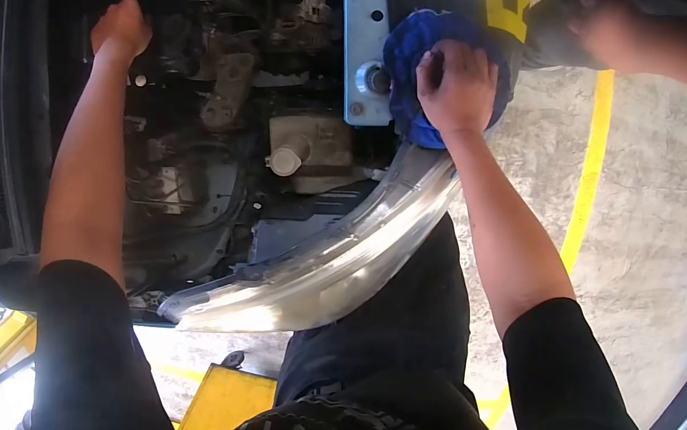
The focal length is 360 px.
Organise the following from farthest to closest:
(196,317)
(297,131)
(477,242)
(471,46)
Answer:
(297,131) > (196,317) > (471,46) > (477,242)

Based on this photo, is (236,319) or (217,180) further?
(217,180)

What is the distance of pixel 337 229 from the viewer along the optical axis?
48.7 centimetres

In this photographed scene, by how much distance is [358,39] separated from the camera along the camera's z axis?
431 millimetres

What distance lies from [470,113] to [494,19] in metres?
0.147

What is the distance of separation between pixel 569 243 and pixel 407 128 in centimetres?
128.5

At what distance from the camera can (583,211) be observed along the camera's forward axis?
129.8 cm

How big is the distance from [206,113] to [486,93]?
1.514 feet

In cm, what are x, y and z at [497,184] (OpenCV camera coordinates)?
(16.9, -3.2, 36.6)

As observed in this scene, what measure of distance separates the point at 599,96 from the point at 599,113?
0.238 ft

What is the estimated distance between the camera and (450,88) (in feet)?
1.323

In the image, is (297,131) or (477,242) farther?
(297,131)

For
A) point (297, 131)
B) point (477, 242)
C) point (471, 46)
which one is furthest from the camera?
point (297, 131)

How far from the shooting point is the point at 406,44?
0.427 m

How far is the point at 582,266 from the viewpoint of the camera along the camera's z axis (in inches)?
54.34

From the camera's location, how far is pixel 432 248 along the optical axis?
718mm

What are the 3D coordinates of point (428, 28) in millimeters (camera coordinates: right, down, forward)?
(117, -245, 420)

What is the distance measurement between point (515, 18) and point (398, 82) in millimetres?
210

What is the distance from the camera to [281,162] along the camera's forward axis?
0.521 meters

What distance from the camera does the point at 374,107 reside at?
0.465m

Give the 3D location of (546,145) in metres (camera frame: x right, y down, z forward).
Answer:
(0.788, -0.253, 1.201)

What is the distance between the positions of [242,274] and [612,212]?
5.220ft
